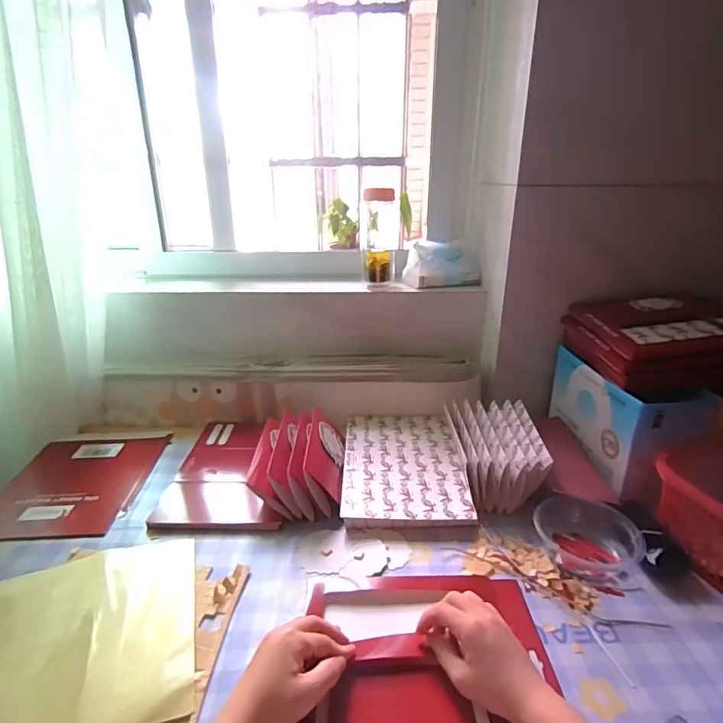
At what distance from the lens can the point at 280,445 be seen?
0.657 meters

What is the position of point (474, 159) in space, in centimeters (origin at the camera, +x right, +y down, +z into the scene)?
(21.9, -39.1, 89.7)

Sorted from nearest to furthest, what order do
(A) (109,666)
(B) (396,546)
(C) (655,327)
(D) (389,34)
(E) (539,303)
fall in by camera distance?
(A) (109,666)
(B) (396,546)
(C) (655,327)
(E) (539,303)
(D) (389,34)

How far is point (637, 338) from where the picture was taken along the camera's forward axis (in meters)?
0.631

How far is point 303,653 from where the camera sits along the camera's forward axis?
1.293 ft

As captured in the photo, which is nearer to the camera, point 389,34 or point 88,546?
point 88,546

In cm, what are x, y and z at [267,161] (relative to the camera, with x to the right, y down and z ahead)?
(-23.5, -50.2, 116.6)

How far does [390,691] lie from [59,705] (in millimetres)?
282

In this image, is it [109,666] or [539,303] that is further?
[539,303]

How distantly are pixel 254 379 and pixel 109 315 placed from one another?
0.263 metres

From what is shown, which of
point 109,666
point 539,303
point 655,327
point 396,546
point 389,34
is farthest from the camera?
point 389,34

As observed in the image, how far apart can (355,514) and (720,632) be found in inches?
15.66

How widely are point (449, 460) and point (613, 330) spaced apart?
30.1 centimetres

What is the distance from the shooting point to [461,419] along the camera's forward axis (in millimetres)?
709

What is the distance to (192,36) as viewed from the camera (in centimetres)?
86.1

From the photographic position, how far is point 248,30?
3.490 ft

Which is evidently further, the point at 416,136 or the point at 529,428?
the point at 416,136

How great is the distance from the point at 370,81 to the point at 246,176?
379 millimetres

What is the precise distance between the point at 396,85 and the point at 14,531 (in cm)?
122.2

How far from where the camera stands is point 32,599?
0.501m

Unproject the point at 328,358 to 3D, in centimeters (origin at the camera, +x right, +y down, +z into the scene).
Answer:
(-6.2, -0.6, 87.1)

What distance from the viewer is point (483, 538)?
0.580 m

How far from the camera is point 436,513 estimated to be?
1.968 ft
